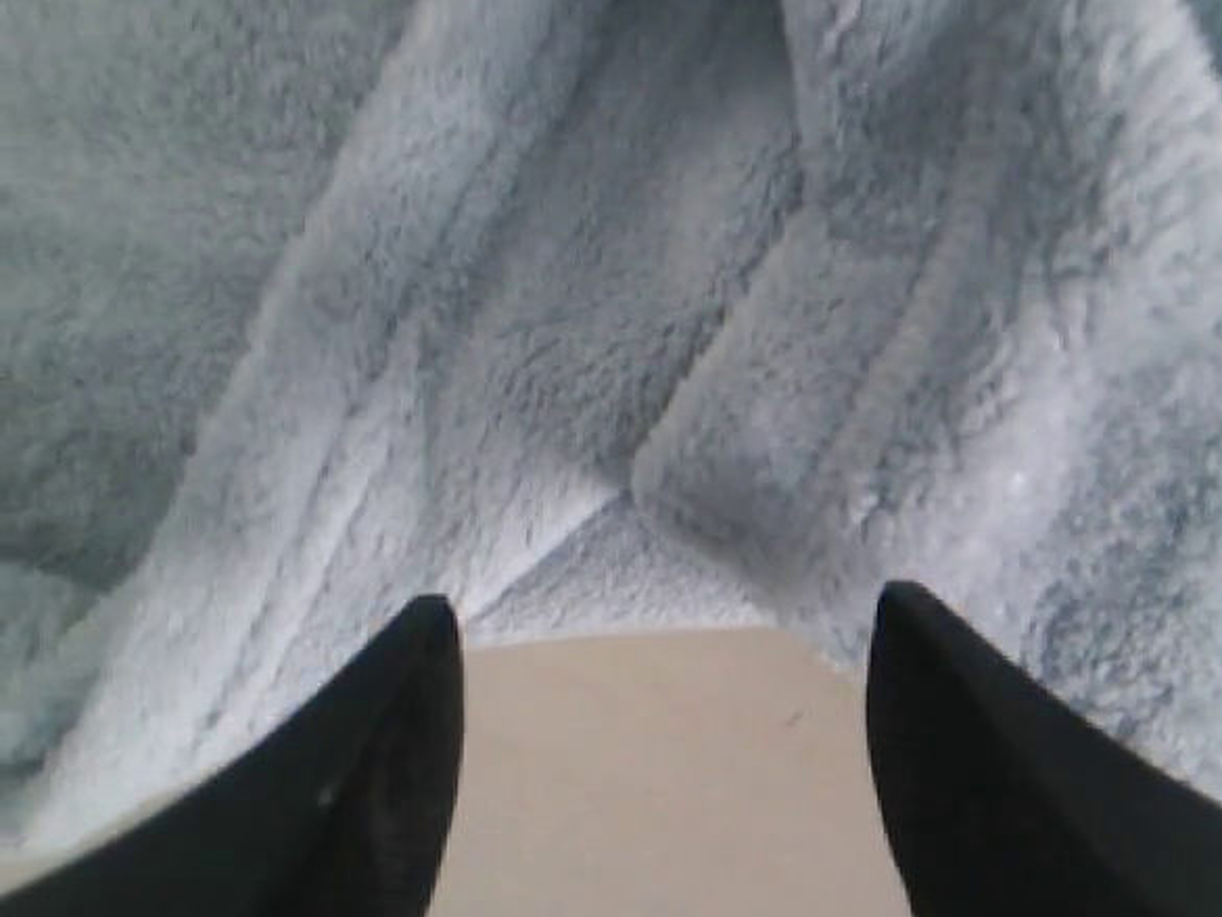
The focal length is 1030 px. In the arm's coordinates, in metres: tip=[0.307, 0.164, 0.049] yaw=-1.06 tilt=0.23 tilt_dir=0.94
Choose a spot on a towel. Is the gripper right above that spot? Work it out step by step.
Towel: pixel (565, 280)
Where the gripper would land: (686, 539)
Offset right in the picture ~ -0.021 m
Offset up in the picture ~ 0.042 m
Picture right, in the arm's axes = (cos(yaw), sin(yaw)) = (cos(-1.06), sin(-1.06)) = (0.489, -0.872)
Picture up, in the arm's axes = (-sin(yaw), cos(yaw)) = (0.872, 0.489)
Move = offset right * picture right + offset up * picture up = -0.021 * (0.489, -0.872) + 0.042 * (0.872, 0.489) = (0.026, 0.039) m
New position = tip + move = (0.307, 0.164) + (0.026, 0.039) = (0.333, 0.203) m
Length of the move = sqrt(0.026**2 + 0.039**2) = 0.047 m
Lined up (within 0.02 m)? 0.047 >= 0.02, so no
